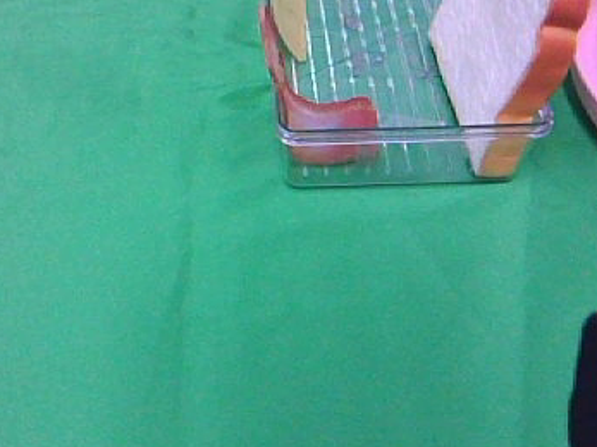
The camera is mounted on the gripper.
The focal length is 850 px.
The camera sees pixel <596, 272> at a depth of 42.8 centimetres.
Pixel <351, 231> appears at a camera distance of 43.4 centimetres.
From where the picture was taken, pixel <119, 313> is about 40.1 centimetres away.
The distance separating pixel <374, 415> and pixel <57, 365> is roughly 14.3 centimetres.
From the lens, pixel <176, 281> is about 41.2 centimetres away.
In this image, the depth of pixel <57, 365> is roughly 38.5 centimetres.
